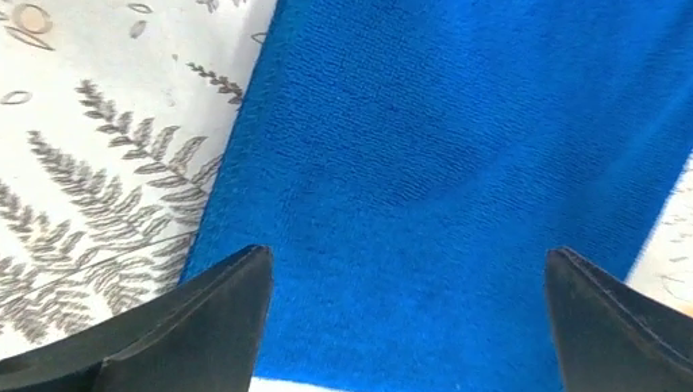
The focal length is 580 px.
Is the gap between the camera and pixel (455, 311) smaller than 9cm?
No.

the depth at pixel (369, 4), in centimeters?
16.2cm.

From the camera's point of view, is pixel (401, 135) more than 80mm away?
Yes.

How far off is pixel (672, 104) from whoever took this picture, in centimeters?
19.2cm.

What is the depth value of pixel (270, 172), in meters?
0.180m.

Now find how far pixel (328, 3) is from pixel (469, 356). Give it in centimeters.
13.7cm.

